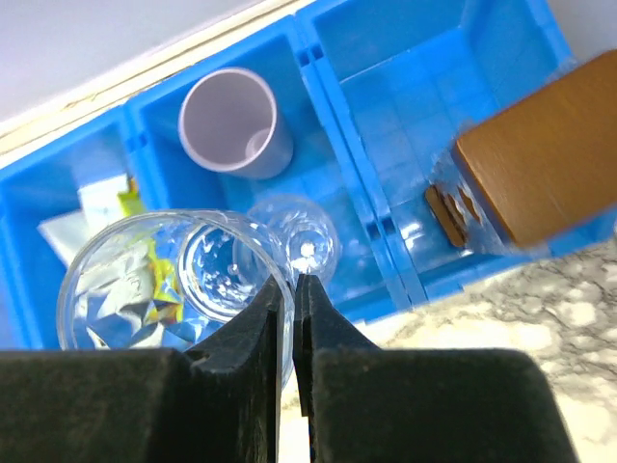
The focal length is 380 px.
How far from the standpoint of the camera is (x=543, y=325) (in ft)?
1.09

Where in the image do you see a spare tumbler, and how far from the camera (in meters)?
[300, 236], 0.327 meters

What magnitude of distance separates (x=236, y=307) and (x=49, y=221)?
11.50 inches

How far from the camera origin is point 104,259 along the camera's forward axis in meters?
0.15

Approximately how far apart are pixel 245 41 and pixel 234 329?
254 millimetres

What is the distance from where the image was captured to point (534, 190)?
0.16 metres

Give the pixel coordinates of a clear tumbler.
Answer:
[146,280]

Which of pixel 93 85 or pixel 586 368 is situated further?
pixel 93 85

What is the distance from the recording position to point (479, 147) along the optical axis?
0.552 ft

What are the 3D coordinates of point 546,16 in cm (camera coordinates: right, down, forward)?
(15.0, -13.8, 23.8)

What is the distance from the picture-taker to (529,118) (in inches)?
6.46

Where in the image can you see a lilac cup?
(236, 120)

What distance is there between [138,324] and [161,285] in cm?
1.8

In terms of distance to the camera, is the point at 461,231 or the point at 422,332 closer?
the point at 461,231

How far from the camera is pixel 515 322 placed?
13.30 inches

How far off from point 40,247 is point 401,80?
0.37m

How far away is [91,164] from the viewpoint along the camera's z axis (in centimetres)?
35.4

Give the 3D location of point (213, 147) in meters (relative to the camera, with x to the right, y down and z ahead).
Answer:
(-0.081, -0.072, 0.316)

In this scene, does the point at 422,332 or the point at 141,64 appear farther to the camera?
the point at 141,64

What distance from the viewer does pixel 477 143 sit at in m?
0.17
